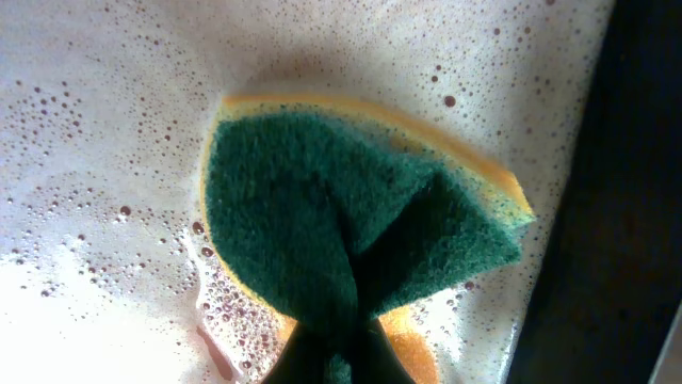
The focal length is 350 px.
Query: For this image, determine the depth of the spot at x=503, y=302. (in cm)
Result: ~10.3cm
Query: Any idea how far the spot at x=226, y=273 is from the spot at x=536, y=69? (in cm)
Result: ~9.8cm
Query: Depth to the spot at x=525, y=319, please. (in cm)
Result: ~10.4cm
Query: quick q: the spot at x=198, y=207 under 5.9cm from the cam? Reply YES or NO.
Result: NO
Query: Is the spot at x=566, y=28 less than 6cm out from the lens? Reply YES or NO.
Result: NO
Query: Let me know the depth of the spot at x=536, y=69. (in cm)
Result: ~8.8cm
Query: Where along the depth axis is the spot at x=35, y=168, counting from the camera? (in cm)
Result: ~8.3cm
Query: What's the length of the vector from the spot at x=525, y=319 to the spot at x=198, y=207? (in cm)
Result: ~10.0cm
